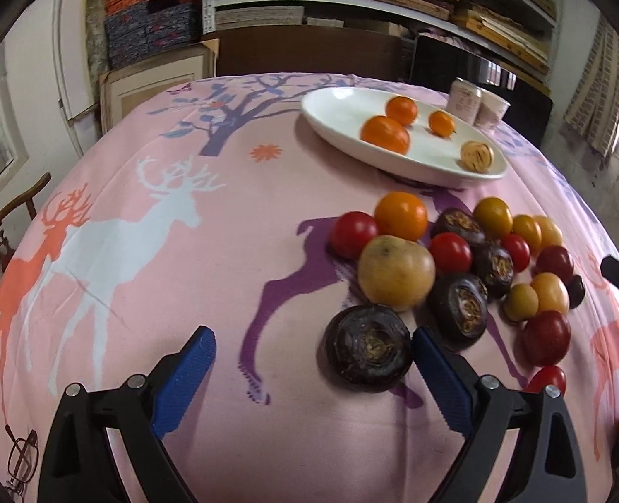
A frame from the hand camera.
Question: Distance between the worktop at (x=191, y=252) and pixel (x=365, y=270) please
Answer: 10.8 centimetres.

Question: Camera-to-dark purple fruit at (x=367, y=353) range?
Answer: 9.8 centimetres.

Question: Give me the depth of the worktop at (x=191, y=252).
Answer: 15.2 centimetres.

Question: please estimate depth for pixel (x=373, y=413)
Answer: 9.9 centimetres.

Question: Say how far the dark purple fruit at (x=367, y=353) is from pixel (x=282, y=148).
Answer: 21.1 centimetres.

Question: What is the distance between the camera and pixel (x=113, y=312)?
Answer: 11.5 centimetres.

